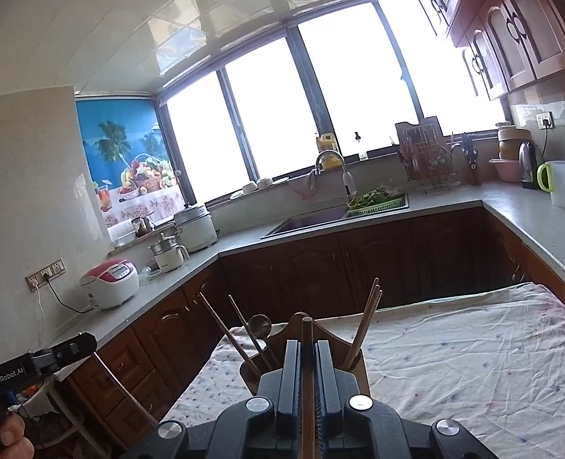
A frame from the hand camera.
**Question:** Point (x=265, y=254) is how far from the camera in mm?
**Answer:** 1512 mm

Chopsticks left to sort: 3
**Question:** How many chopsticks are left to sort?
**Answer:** 3 chopsticks

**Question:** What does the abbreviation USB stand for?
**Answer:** Universal Serial Bus

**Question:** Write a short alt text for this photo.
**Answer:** A tilted view of a home kitchen with dark wooden cabinets, a row of bright windows and a cloth-covered table.

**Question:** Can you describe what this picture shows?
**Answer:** It shows a kitchen with a long counter, a sink beneath wide windows, a few appliances on the left, and a gripper reaching towards a holder of wooden sticks on a cloth-covered table.

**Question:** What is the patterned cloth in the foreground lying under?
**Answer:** The cloth is under a brown holder with wooden sticks in it.

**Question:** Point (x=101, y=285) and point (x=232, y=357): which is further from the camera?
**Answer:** point (x=101, y=285)

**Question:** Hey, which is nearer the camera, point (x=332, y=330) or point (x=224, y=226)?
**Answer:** point (x=332, y=330)

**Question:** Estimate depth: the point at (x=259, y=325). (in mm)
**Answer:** 369 mm

